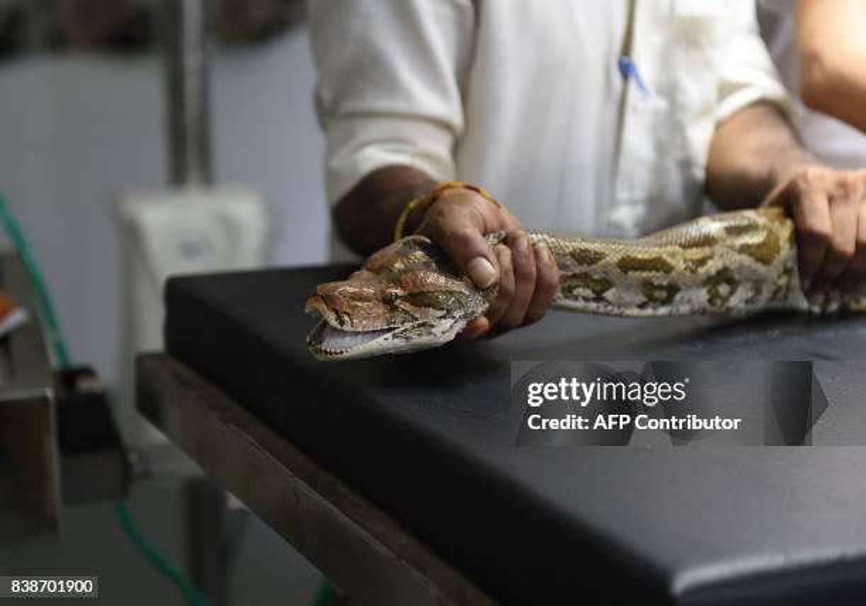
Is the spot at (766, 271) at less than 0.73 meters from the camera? No
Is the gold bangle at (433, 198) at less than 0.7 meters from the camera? No
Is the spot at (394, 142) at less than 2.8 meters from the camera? Yes
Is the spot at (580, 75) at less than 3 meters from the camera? Yes
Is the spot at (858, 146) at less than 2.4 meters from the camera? Yes
